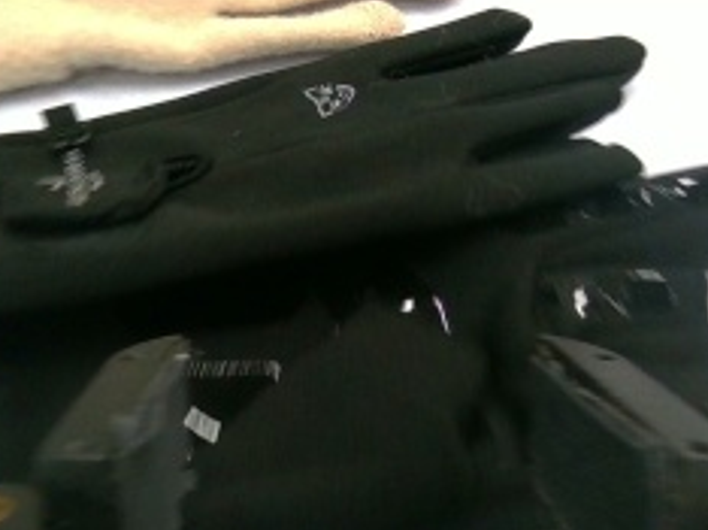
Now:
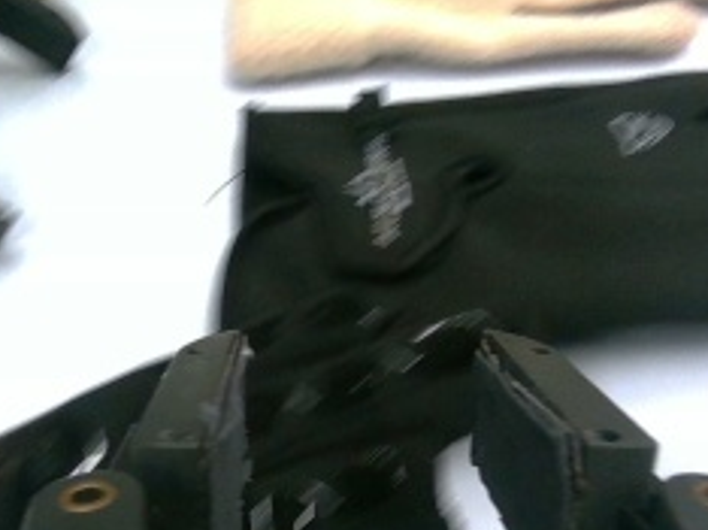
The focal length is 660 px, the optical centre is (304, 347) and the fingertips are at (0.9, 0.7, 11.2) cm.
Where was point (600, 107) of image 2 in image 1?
[295, 83]
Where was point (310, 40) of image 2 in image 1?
out of view
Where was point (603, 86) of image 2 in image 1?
[297, 67]
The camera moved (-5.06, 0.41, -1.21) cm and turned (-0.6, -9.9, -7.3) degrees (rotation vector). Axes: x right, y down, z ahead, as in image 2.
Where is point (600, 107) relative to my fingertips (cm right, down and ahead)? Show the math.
Match in image 1: (295, 83)
Lens distortion: small
With the camera's turn undone = (295, 83) rotated by (0.6, 9.9, 7.3) degrees = (445, 79)
Disparity in x = 445 - 600 = -155 px
Pixels from centre = 445 - 304 = 141 px
Depth = (focal length · move right - pixels from centre · move ahead) / disparity = (660 · (-5.06) - 141 · (-1.21)) / (-155) = (-3339.6 - (-170.61)) / (-155) = -3168.99 / (-155) = 20.4 cm
Right of the camera = (x - centre x) · depth / focal length = (600 - 304) · 20.4 / 660 = 9.1 cm
Down from the camera = (y - centre y) · depth / focal length = (107 - 347) · 20.4 / 660 = -7.4 cm
From the fingertips = (right, down, depth) - fingertips = (9.1, -7.4, 20.4) - (0.9, 0.7, 11.2) = (8.2, -8.1, 9.2) cm
Is that point where the fingertips would close? no
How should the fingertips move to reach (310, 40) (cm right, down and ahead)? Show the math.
Match in image 1: out of view, so can't triangulate
Depth by eye ≈ 22.7 cm
Right of the camera = (x - centre x) · depth / focal length = (310 - 304) · 22.7 / 660 = 0.2 cm
Down from the camera = (y - centre y) · depth / focal length = (40 - 347) · 22.7 / 660 = -10.6 cm
From the fingertips = (right, down, depth) - fingertips = (0.2, -10.6, 22.7) - (0.9, 0.7, 11.2) = (-0.7, -11.3, 11.5) cm
Is that point where the fingertips would close? no
